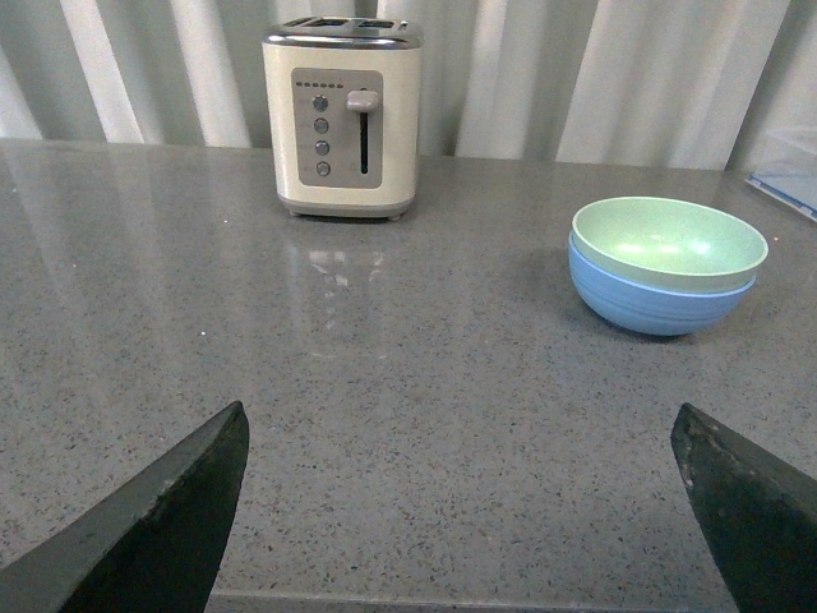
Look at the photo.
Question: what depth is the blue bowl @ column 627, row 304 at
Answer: 359 mm

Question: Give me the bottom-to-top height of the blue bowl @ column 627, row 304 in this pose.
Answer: 51 mm

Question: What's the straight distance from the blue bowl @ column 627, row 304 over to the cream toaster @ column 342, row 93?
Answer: 313 mm

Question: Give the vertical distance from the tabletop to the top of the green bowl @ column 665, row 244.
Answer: 71 mm

